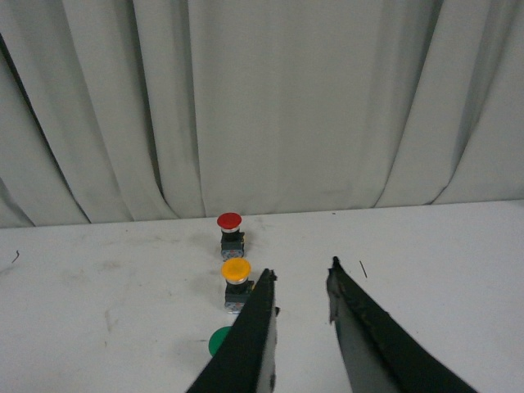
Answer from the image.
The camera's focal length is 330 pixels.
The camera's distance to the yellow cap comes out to 41.0 centimeters.
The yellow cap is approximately 3.6 centimeters in width.
